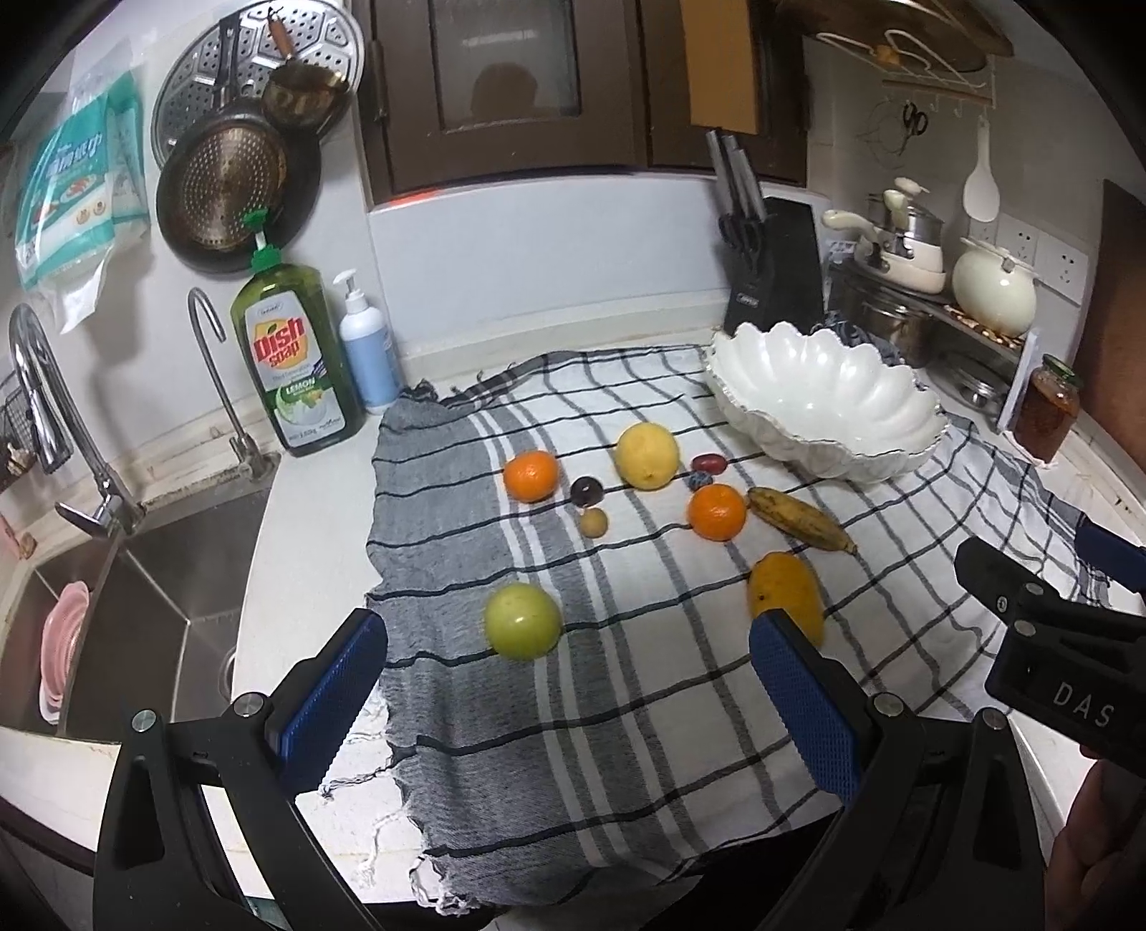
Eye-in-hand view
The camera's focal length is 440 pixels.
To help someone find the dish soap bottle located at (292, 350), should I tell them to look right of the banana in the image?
no

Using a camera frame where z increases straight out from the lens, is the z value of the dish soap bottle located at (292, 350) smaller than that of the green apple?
no

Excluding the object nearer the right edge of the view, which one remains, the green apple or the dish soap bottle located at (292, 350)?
the dish soap bottle

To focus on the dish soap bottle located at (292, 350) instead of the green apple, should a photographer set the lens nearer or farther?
farther

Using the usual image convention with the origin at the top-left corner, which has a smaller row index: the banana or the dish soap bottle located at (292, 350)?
the dish soap bottle

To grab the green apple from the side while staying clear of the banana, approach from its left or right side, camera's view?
left

